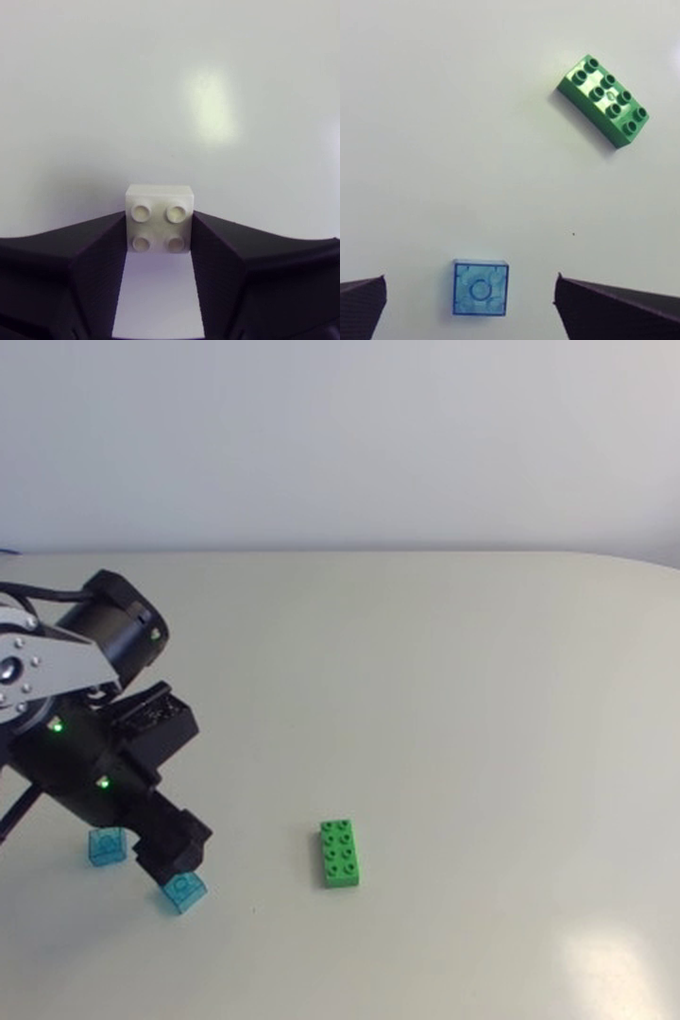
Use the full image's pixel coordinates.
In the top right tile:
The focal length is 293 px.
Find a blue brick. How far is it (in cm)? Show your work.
Pixel: (481, 287)
Endpoints: (453, 287), (506, 290)
Size in pixels = sqrt((506 - 453)^2 + (290 - 287)^2) = 53 px
Real size: about 3.0 cm
Depth = focal length * real size / size in pixels = 293 * 3.0 / 53 = 16.6 cm
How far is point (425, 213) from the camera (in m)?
0.181
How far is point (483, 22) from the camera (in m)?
0.190
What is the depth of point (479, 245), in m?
0.182
